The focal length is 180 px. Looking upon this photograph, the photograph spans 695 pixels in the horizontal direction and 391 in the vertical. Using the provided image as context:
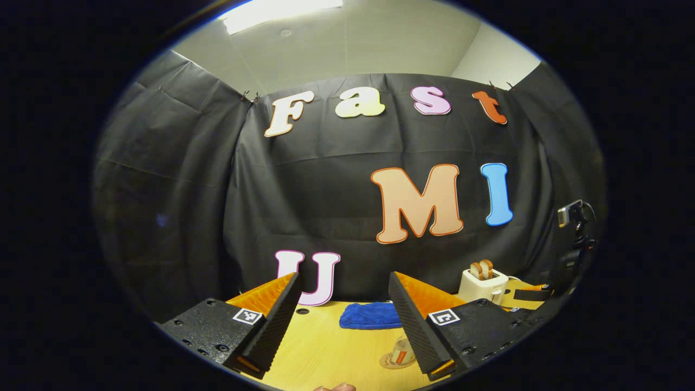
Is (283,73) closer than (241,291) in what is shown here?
No

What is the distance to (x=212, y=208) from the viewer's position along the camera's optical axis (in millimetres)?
674

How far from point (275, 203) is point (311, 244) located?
259 millimetres

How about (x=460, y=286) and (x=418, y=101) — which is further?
(x=418, y=101)

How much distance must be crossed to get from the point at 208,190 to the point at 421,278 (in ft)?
3.52

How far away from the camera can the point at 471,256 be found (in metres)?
0.56

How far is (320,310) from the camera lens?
56.8 cm

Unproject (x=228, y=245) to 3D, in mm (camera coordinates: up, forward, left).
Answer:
(-287, 730, 625)

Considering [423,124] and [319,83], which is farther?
[319,83]

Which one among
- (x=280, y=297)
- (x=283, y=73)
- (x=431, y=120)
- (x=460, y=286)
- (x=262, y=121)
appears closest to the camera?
(x=280, y=297)

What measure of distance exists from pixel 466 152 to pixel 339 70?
3.828 ft

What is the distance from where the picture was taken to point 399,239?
1.997ft

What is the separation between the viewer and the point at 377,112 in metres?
0.75

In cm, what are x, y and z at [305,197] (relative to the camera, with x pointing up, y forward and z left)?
(-0.1, 70.5, 17.4)

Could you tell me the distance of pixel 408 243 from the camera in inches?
23.88

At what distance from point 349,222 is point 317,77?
1.28m

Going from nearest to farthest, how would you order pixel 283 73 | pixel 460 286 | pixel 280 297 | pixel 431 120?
pixel 280 297 → pixel 460 286 → pixel 431 120 → pixel 283 73

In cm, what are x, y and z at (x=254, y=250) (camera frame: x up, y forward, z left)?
(-28.9, 71.9, 44.6)

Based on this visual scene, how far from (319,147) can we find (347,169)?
0.18 metres

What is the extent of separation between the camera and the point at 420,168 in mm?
632

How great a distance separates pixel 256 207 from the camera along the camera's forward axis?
74.9cm

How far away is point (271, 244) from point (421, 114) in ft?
3.27

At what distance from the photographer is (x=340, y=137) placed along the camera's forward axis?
725 millimetres
